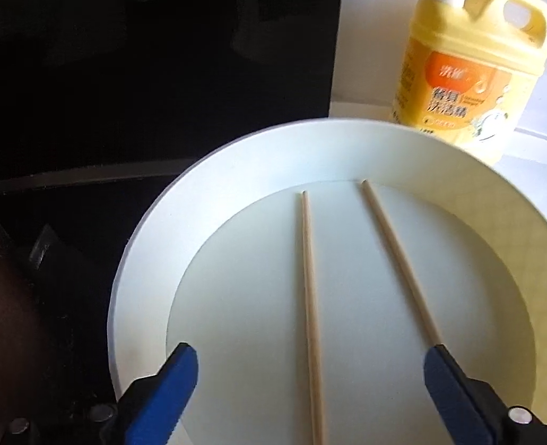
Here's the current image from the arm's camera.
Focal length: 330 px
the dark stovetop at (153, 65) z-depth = 25 cm
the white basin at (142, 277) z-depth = 17 cm
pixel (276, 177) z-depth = 25 cm
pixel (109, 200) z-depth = 31 cm
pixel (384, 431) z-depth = 15 cm
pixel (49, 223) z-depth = 30 cm
